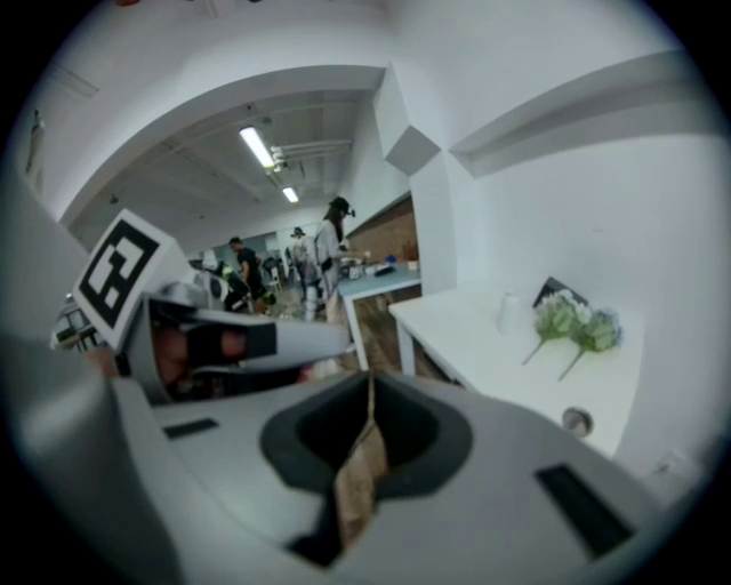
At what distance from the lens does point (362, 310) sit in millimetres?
2730

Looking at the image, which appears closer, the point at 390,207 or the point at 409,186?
the point at 409,186

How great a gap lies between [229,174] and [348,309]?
457.2cm

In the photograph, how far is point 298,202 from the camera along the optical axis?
5289 mm

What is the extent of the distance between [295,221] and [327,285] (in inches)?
193.17

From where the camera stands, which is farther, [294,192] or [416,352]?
[294,192]

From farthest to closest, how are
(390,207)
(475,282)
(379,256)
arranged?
1. (379,256)
2. (390,207)
3. (475,282)

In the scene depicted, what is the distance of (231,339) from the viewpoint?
0.077 metres

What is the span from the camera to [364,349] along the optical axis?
172.7cm

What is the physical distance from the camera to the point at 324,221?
1.595 metres

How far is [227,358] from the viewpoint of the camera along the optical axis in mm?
75

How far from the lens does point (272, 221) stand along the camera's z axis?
16.924ft

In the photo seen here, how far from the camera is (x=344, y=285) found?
144.1 centimetres

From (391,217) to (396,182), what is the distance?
2.209 ft

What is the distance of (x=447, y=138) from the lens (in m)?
0.659

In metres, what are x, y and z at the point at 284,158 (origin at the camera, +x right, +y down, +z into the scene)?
(-1.485, -2.319, 2.494)

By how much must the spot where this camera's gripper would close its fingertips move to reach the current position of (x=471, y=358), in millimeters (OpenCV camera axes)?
(255, 117, 256)

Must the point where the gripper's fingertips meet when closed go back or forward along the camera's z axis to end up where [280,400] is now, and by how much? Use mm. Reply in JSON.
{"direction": "back", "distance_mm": 40}

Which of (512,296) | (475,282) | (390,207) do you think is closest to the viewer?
(512,296)

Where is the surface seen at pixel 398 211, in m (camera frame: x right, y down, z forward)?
(0.343, -0.861, 1.857)

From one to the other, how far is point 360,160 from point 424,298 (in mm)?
2532

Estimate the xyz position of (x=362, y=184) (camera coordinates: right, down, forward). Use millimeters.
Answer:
(-81, -1597, 2444)

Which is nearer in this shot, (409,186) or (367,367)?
(409,186)

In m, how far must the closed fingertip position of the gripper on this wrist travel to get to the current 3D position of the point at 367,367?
1.463

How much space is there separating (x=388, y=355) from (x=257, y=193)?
580.1 cm

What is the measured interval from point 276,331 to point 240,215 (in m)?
6.640

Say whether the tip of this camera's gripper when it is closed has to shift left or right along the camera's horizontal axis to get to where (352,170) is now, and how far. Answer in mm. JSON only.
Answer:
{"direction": "left", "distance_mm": 283}
